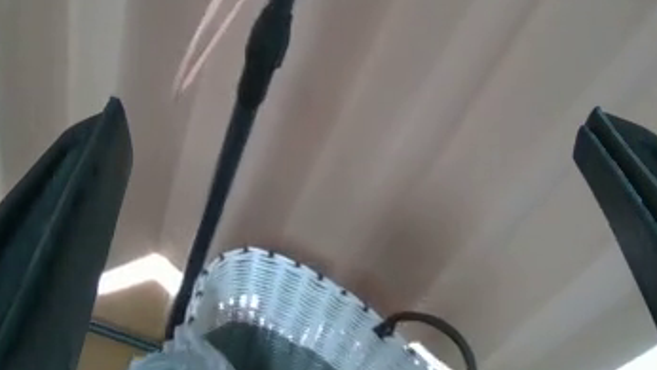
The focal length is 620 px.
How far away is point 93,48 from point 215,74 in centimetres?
16.6

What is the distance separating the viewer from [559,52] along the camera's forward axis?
74.1 centimetres

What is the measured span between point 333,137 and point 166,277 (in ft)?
1.472

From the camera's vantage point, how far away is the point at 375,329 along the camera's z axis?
0.782 meters

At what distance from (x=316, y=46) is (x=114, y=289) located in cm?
60.1

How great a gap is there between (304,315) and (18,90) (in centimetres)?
52.6

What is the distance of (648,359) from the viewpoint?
3.483ft

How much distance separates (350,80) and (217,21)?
193mm

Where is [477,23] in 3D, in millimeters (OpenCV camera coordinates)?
(182, -197, 746)

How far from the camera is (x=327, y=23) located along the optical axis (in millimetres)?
762

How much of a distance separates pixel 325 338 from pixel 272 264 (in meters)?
0.127

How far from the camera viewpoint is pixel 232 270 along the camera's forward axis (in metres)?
0.797

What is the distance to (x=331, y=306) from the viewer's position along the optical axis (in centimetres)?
80.9

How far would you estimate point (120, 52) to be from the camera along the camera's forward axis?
820 mm

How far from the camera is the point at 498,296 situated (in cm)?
108.2

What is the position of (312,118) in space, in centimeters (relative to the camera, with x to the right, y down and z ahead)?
(-2.3, -9.7, 88.9)

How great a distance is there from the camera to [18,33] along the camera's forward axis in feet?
2.594

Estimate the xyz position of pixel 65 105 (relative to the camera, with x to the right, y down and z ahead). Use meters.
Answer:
(-0.383, -0.116, 0.883)
